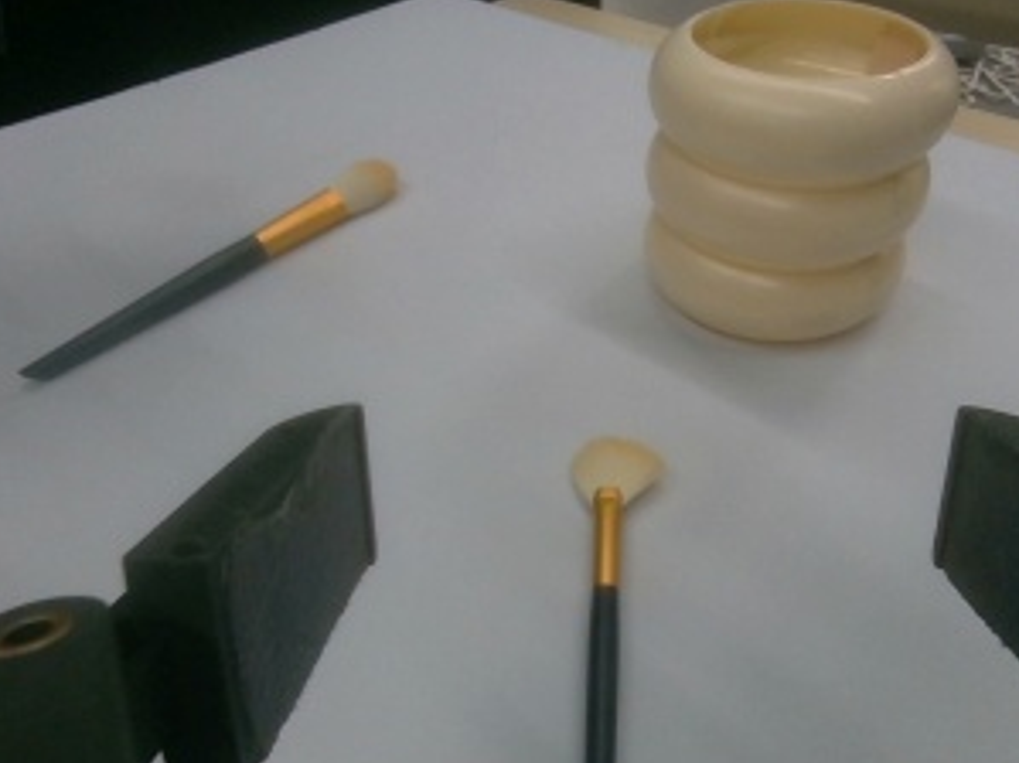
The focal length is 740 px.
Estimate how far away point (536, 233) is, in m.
0.345
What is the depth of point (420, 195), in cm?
37.3
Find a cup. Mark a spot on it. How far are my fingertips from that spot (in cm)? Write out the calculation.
Where the fingertips would meet: at (643, 434), depth ≈ 11.2 cm
Cup: at (799, 161), depth ≈ 22.9 cm
Ahead = object depth − fingertip depth = 22.9 − 11.2 = 11.7 cm
Right of the fingertips ≈ 5.7 cm
Down from the fingertips ≈ -7.8 cm
Total distance = √(ahead² + right² + down²) = √(11.7² + 5.7² + (-7.8)²) = 15.2 cm
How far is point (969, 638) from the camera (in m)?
0.197
